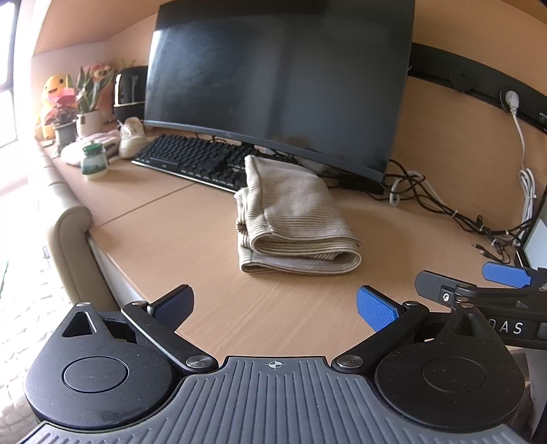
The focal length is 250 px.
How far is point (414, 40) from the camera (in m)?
0.40
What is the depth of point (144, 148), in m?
0.70
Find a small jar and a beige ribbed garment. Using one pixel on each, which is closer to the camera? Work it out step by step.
Small jar: at (93, 161), depth ≈ 58.1 cm
Beige ribbed garment: at (294, 219), depth ≈ 34.1 cm
Compare the depths: 34.1 < 58.1
Closer: beige ribbed garment
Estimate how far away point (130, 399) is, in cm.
4.0
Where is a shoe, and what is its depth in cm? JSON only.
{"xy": [131, 137], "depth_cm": 74.0}
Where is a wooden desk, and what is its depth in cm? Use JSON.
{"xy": [190, 246], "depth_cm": 38.4}
